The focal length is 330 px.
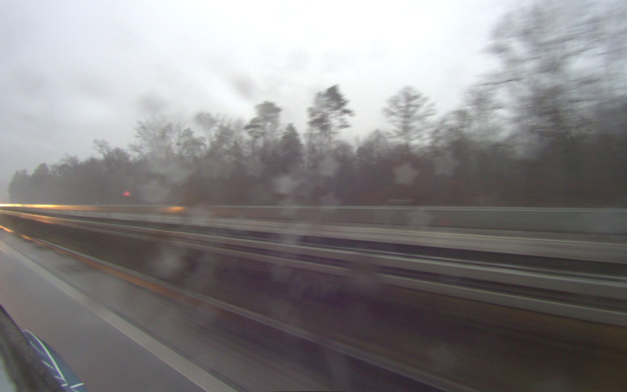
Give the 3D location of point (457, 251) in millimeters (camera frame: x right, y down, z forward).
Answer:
(1676, 616, 3676)

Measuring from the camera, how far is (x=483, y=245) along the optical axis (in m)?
3.46

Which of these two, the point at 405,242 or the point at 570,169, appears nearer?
the point at 405,242

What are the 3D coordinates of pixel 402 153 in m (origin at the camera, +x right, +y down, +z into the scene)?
(8.96, -3.82, 31.11)

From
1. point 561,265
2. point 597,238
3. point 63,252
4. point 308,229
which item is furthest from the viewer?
point 63,252

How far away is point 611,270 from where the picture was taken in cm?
292

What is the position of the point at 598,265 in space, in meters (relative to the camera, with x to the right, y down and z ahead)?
(2.64, 0.62, 2.97)

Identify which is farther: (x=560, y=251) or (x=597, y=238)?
(x=560, y=251)

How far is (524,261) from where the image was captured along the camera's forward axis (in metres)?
3.34

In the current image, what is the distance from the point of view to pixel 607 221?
249cm

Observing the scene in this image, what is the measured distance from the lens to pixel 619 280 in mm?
2479

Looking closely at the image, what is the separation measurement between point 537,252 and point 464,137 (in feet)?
184

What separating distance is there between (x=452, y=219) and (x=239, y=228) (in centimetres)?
408

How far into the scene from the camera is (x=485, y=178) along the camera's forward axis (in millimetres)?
47092

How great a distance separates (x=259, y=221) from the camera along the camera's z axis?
17.2 feet

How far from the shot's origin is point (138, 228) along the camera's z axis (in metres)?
8.00

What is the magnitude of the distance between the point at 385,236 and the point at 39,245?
13210mm

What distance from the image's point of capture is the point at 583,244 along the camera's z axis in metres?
2.68

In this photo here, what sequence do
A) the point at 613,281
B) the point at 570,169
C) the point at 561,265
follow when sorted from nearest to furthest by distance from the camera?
the point at 613,281
the point at 561,265
the point at 570,169

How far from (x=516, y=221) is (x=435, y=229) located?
75 cm

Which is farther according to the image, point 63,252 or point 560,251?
point 63,252

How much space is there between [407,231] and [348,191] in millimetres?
927

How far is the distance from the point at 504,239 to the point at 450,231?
1.60 feet
